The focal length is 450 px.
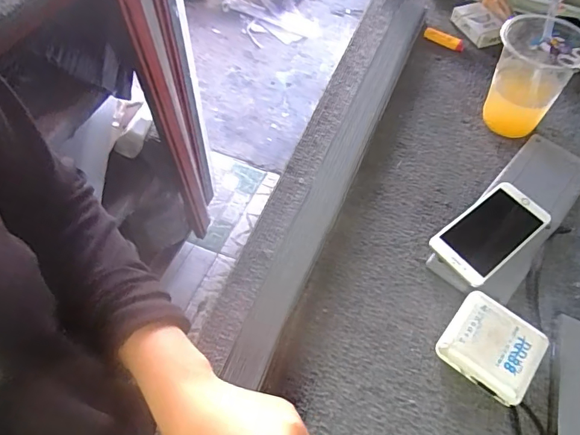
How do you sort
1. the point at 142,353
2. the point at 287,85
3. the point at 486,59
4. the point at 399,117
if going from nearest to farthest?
1. the point at 142,353
2. the point at 399,117
3. the point at 486,59
4. the point at 287,85

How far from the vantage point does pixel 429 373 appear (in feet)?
1.484

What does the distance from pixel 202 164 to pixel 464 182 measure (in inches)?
36.17

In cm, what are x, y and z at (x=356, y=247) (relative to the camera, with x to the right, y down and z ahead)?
(8.0, 3.7, 53.5)

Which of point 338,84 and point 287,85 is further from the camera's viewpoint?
point 287,85

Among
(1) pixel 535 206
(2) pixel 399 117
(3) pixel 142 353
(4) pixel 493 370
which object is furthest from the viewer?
(2) pixel 399 117

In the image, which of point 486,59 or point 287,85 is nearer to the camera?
point 486,59

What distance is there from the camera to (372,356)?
465 millimetres

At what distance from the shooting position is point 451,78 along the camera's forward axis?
2.333ft

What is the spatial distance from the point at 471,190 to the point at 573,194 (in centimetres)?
13.3

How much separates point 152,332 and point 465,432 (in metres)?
0.311

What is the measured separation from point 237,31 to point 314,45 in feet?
1.229

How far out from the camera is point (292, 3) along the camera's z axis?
2.225 meters

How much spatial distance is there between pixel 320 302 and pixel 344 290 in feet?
0.104

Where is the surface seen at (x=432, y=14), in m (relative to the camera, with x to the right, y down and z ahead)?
(0.262, -0.373, 0.807)

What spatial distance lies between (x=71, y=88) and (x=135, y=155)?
0.344 meters

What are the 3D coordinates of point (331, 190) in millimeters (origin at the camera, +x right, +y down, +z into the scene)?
(54, -35, 576)

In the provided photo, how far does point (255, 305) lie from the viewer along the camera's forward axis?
494 mm

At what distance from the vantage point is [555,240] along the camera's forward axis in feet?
1.765

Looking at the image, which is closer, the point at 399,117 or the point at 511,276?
the point at 511,276

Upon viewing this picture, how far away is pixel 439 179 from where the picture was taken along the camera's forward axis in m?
0.600

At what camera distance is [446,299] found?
19.52 inches

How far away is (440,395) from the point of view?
1.449ft
